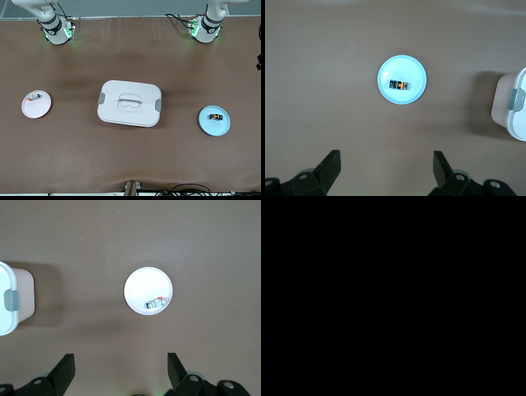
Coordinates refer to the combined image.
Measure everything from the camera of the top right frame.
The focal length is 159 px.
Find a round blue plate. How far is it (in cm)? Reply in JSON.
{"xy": [403, 64], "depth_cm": 60.9}
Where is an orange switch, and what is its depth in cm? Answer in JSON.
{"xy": [399, 85], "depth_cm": 58.5}
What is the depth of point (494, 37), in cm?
59.6
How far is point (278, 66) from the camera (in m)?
0.623
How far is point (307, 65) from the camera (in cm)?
62.0
